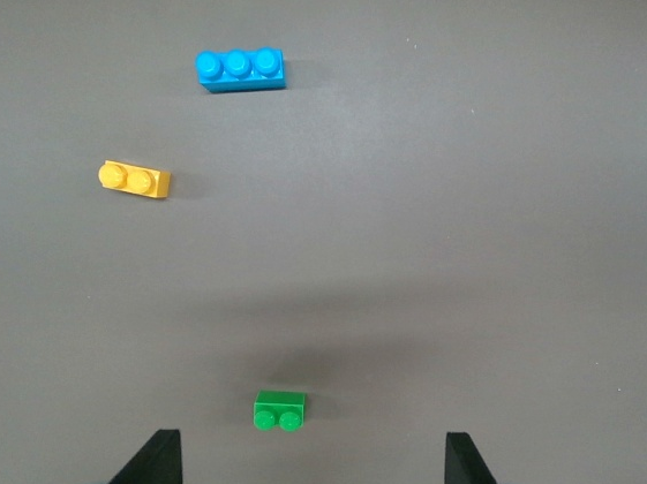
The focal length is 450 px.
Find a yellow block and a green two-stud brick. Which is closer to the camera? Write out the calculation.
Yellow block: at (134, 179), depth ≈ 50.5 cm
Green two-stud brick: at (280, 411), depth ≈ 56.2 cm
Compare the depths: 50.5 < 56.2
Closer: yellow block
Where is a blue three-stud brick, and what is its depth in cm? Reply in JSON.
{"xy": [239, 69], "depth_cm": 48.0}
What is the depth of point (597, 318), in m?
0.599
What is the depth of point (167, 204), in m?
0.555
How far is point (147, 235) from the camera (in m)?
0.560
